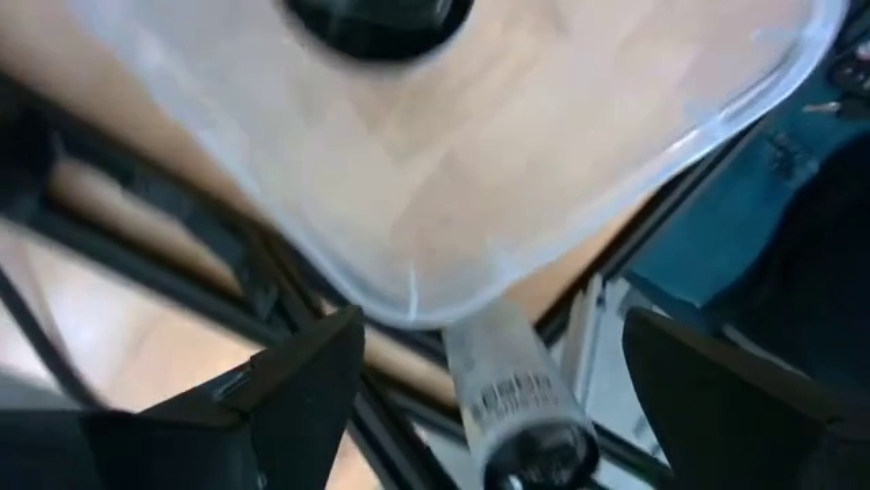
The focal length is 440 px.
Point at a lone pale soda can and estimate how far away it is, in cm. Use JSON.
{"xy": [510, 388], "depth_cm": 20.3}
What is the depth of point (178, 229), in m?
0.281
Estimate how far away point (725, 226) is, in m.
0.707
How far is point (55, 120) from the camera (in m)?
0.236
